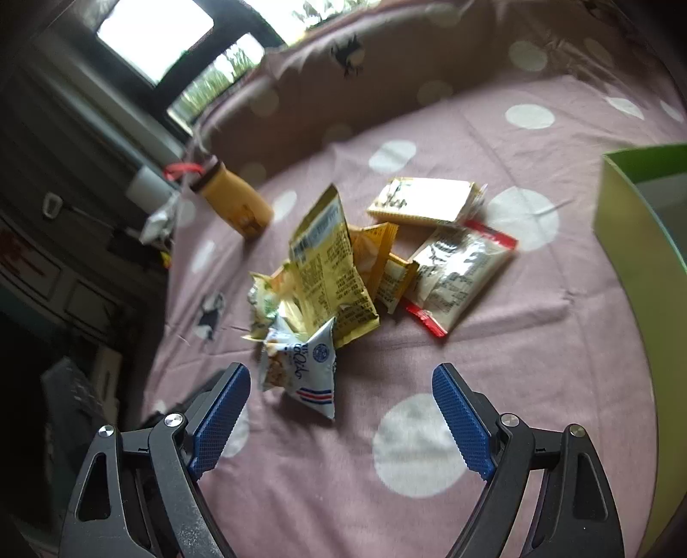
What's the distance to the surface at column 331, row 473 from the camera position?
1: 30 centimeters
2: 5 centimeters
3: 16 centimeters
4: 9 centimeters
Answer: 3
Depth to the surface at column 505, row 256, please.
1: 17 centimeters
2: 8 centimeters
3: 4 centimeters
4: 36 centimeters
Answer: 1
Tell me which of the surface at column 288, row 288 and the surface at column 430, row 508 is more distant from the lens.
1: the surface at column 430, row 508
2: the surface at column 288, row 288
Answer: 2
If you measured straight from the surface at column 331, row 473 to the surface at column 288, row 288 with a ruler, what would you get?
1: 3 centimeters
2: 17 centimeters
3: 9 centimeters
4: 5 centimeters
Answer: 2
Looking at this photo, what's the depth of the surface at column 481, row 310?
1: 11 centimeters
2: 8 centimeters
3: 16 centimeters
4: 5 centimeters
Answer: 3
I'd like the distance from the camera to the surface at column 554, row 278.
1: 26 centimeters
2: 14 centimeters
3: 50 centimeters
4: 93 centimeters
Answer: 2
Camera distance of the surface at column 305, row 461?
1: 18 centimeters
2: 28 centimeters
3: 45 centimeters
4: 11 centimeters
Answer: 1
